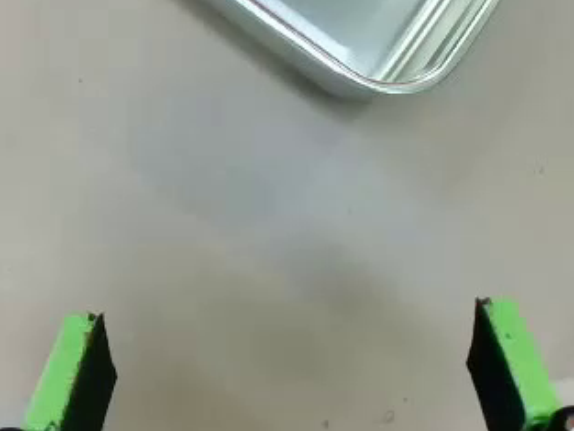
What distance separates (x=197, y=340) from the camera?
9.75 inches

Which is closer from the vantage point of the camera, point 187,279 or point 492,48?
point 187,279

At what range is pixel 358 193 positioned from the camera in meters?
0.260

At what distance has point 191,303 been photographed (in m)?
0.248

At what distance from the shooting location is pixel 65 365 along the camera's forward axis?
12.8cm

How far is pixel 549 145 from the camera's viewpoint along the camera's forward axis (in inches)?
10.83

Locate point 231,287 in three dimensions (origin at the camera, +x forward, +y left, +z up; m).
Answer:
(0.250, 0.021, -0.027)

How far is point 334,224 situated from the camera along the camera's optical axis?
0.258 metres

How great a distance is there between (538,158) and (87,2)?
200mm

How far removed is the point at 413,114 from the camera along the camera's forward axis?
10.39 inches

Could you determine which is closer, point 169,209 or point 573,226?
point 169,209

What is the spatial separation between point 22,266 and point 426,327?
0.525 ft

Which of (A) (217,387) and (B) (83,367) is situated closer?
(B) (83,367)

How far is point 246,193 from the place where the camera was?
9.92 inches

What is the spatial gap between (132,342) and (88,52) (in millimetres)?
112

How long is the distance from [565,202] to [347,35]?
0.121m

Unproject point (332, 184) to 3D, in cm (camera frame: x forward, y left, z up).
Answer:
(25.8, -1.8, 1.2)

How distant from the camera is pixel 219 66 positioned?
0.251 metres

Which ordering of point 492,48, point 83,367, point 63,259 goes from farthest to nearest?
point 492,48 → point 63,259 → point 83,367

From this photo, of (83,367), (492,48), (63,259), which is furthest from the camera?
(492,48)

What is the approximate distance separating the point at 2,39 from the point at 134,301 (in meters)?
0.115

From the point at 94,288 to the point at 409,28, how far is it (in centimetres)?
16.2

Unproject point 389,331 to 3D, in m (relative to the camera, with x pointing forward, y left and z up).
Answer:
(0.261, -0.041, -0.047)
